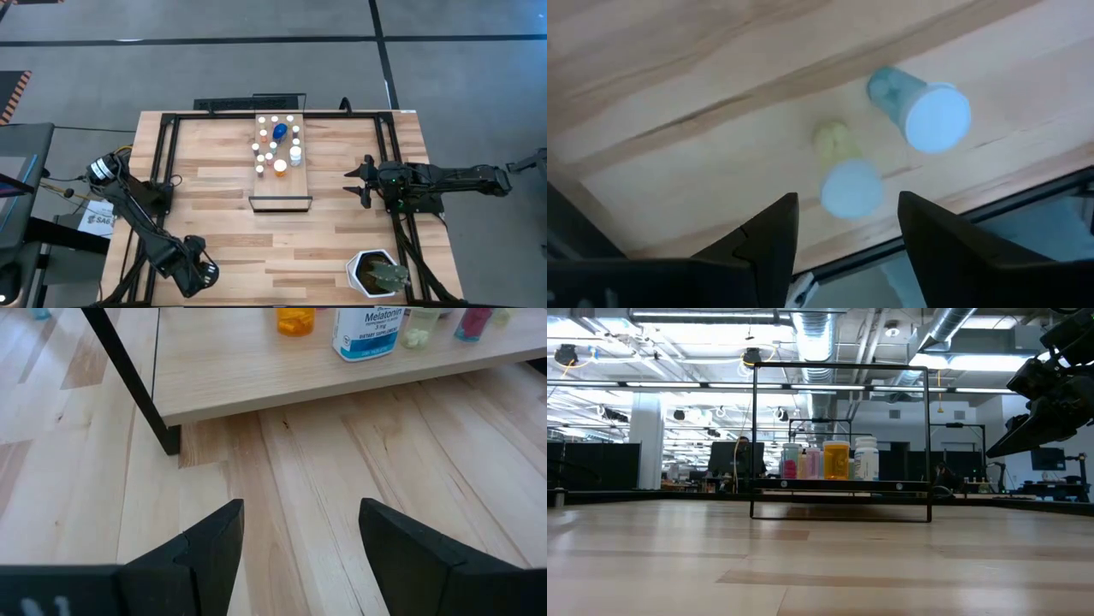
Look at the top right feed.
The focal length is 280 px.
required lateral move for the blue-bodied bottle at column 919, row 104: right
